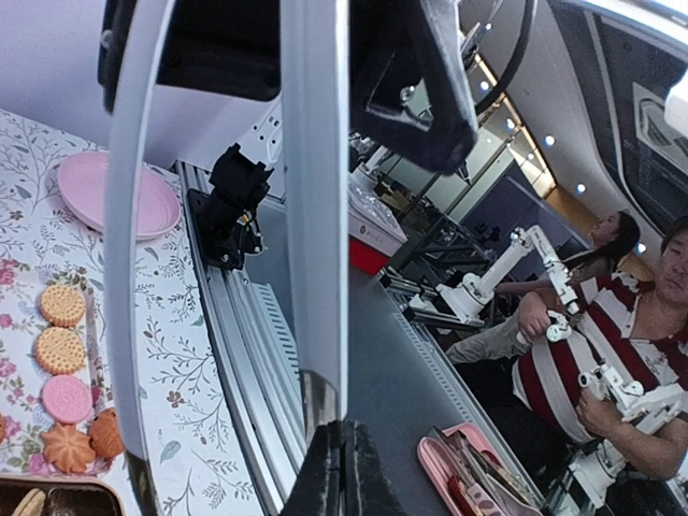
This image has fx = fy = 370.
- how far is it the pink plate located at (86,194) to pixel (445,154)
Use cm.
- Roughly 50.9 centimeters.
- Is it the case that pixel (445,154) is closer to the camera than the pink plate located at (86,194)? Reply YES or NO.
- YES.
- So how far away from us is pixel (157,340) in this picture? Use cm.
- Roughly 35.2 centimeters.
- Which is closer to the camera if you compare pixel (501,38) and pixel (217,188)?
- Pixel (217,188).
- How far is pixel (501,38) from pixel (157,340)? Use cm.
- Roughly 444.3 centimeters.
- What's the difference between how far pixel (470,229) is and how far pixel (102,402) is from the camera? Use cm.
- Roughly 342.9 centimeters.
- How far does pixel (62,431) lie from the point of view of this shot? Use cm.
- Roughly 20.1 centimeters.
